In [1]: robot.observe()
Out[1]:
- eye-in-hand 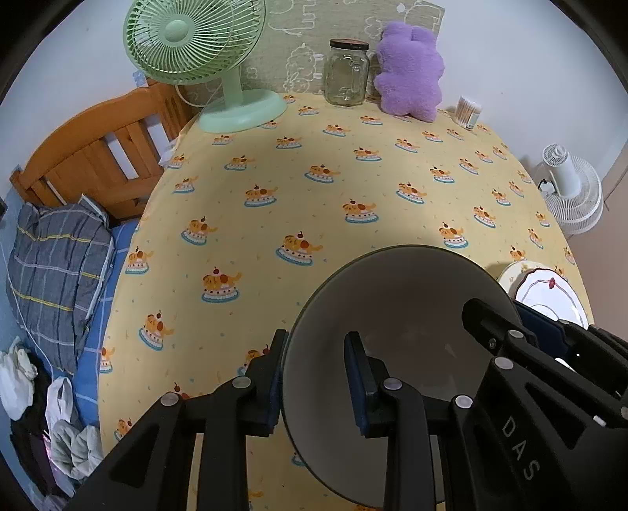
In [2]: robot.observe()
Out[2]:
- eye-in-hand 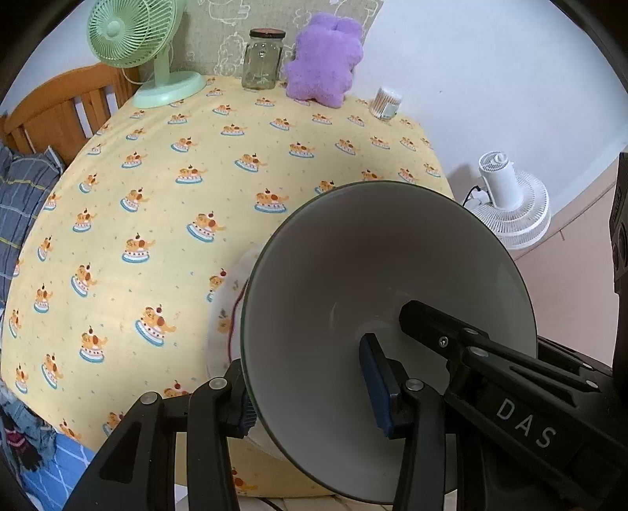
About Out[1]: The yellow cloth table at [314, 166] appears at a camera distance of 293 mm.
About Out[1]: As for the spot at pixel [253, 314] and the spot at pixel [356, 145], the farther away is the spot at pixel [356, 145].
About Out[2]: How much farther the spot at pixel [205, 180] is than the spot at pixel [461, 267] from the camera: 154 mm.
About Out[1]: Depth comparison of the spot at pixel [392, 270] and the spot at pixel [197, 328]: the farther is the spot at pixel [197, 328].
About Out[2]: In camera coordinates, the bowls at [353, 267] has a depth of 115 mm.
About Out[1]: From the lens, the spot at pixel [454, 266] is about 112 mm away.
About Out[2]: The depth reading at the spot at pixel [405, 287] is 125 mm.
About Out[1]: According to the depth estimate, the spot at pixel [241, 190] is 270 mm from the camera.
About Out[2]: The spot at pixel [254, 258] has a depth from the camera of 195 mm.
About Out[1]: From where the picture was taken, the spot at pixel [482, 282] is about 107 mm away.
